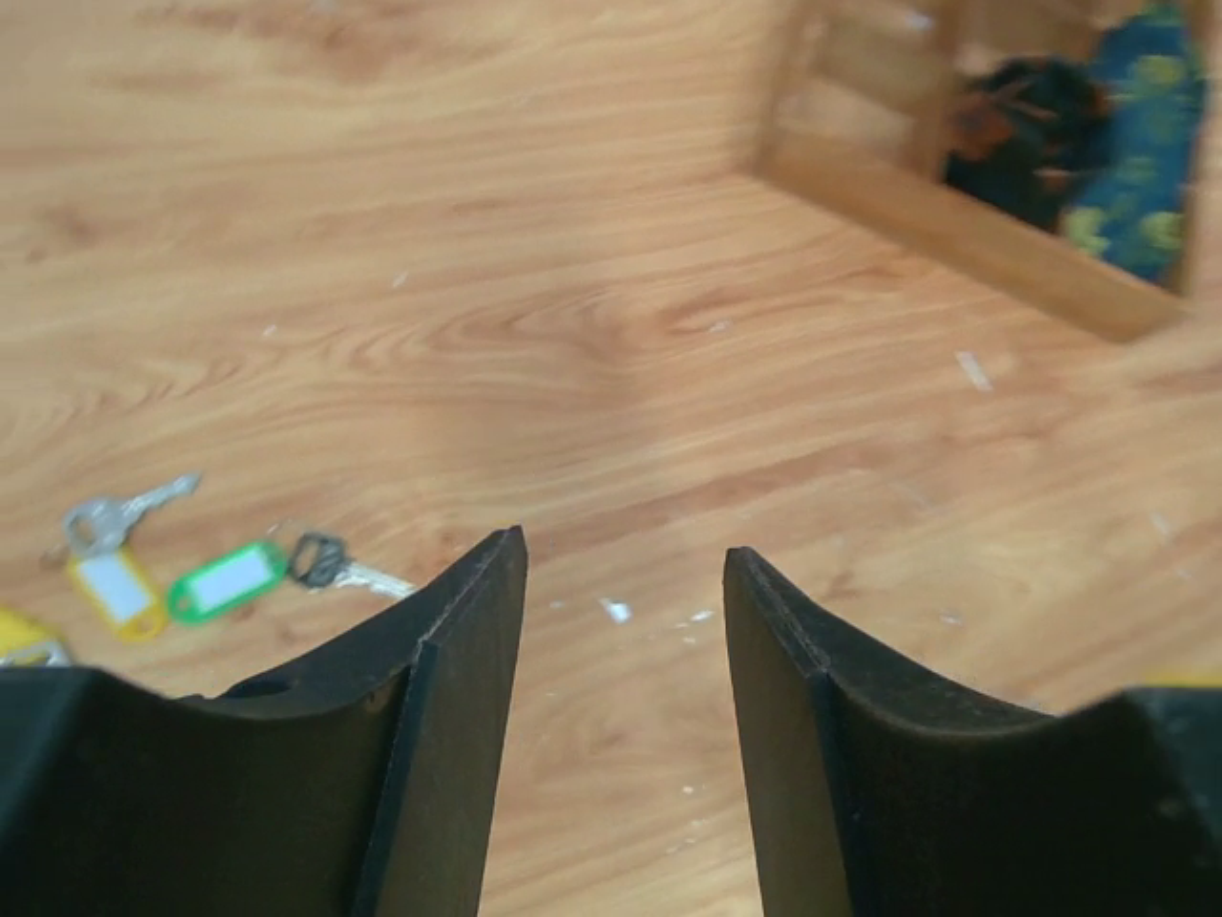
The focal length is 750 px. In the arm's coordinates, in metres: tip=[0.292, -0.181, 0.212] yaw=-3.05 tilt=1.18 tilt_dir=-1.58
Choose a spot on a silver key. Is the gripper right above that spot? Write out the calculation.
Silver key: at (100, 524)
Spot straight below the gripper: (522, 631)
Gap right in the image ≈ -0.178 m
Gap up in the image ≈ 0.036 m
Image right, in the arm's axes = (cos(yaw), sin(yaw)) = (cos(-3.05), sin(-3.05)) = (-0.996, -0.091)
Image up, in the arm's axes = (-sin(yaw), cos(yaw)) = (0.091, -0.996)
Move = gap right × image right + gap up × image up = -0.178 × (-0.996, -0.091) + 0.036 × (0.091, -0.996) = (0.181, -0.020) m
Target = tip + move = (0.292, -0.181) + (0.181, -0.020) = (0.473, -0.201) m
Length of the move = √(0.181² + (-0.020)²) = 0.182 m
Lined up (within 0.02 m)? 0.182 ≥ 0.02, so no
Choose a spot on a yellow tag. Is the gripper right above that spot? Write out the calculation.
Yellow tag: at (111, 581)
Spot straight below the gripper: (522, 631)
Gap right in the image ≈ -0.171 m
Gap up in the image ≈ 0.013 m
Image right, in the arm's axes = (cos(yaw), sin(yaw)) = (cos(-3.05), sin(-3.05)) = (-0.996, -0.091)
Image up, in the arm's axes = (-sin(yaw), cos(yaw)) = (0.091, -0.996)
Move = gap right × image right + gap up × image up = -0.171 × (-0.996, -0.091) + 0.013 × (0.091, -0.996) = (0.171, 0.003) m
Target = tip + move = (0.292, -0.181) + (0.171, 0.003) = (0.463, -0.178) m
Length of the move = √(0.171² + 0.003²) = 0.171 m
Lined up (within 0.02 m)? 0.171 ≥ 0.02, so no
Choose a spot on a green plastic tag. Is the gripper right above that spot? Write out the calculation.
Green plastic tag: at (249, 572)
Spot straight below the gripper: (522, 631)
Gap right in the image ≈ -0.118 m
Gap up in the image ≈ 0.020 m
Image right, in the arm's axes = (cos(yaw), sin(yaw)) = (cos(-3.05), sin(-3.05)) = (-0.996, -0.091)
Image up, in the arm's axes = (-sin(yaw), cos(yaw)) = (0.091, -0.996)
Move = gap right × image right + gap up × image up = -0.118 × (-0.996, -0.091) + 0.020 × (0.091, -0.996) = (0.119, -0.009) m
Target = tip + move = (0.292, -0.181) + (0.119, -0.009) = (0.411, -0.190) m
Length of the move = √(0.119² + (-0.009)²) = 0.119 m
Lined up (within 0.02 m)? 0.119 ≥ 0.02, so no
